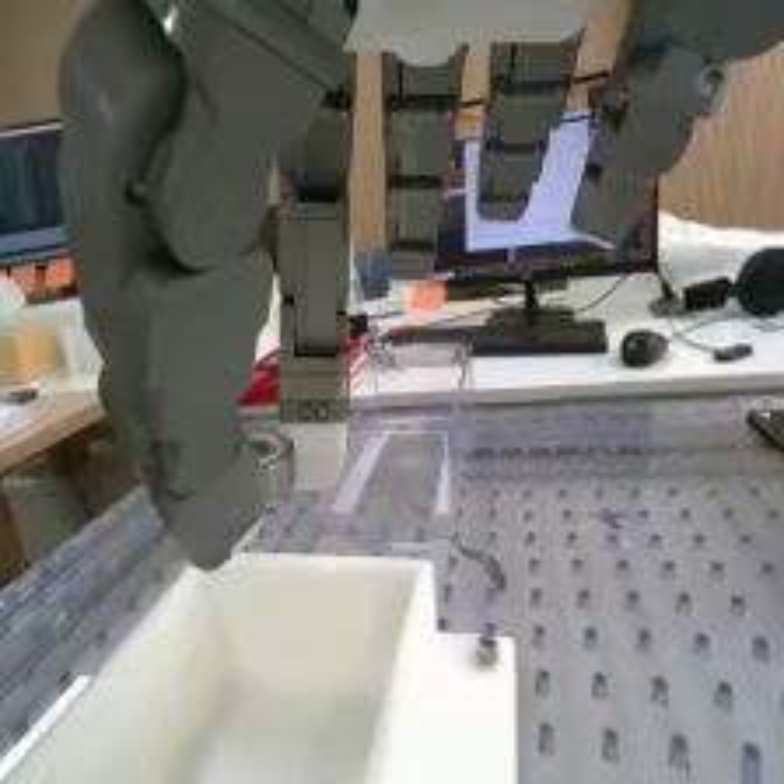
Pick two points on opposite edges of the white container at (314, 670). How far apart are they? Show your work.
Physical size ≈ 15.6 cm
Edge pixels: (103, 670), (512, 670)
Apparent size = 512 - 103 = 409 px
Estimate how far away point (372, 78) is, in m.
2.570
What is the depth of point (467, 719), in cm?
18.7
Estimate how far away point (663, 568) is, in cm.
26.3
